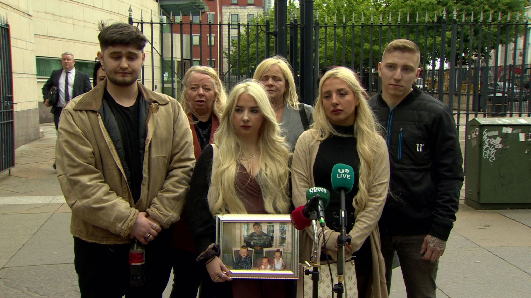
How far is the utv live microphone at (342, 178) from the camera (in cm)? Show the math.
Edges: (345, 164), (345, 193)
Actual size parallel to the image plane ~ 13.3 cm
Size in the image = 193 - 164 = 29 px
Focal length ~ 460 px
Distance from the camera = focal length * actual size / size in the image = 460 * 13.3 / 29 = 211.0 cm
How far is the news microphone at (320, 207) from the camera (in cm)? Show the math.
Edges: (320, 186), (320, 224)
Actual size parallel to the image plane ~ 16.1 cm
Size in the image = 224 - 186 = 38 px
Distance from the camera = focal length * actual size / size in the image = 460 * 16.1 / 38 = 194.9 cm
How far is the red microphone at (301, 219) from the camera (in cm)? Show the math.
Edges: (296, 208), (304, 229)
Actual size parallel to the image plane ~ 9.9 cm
Size in the image = sqrt((304 - 296)**2 + (229 - 208)**2) = 22 px
Distance from the camera = focal length * actual size / size in the image = 460 * 9.9 / 22 = 207.0 cm
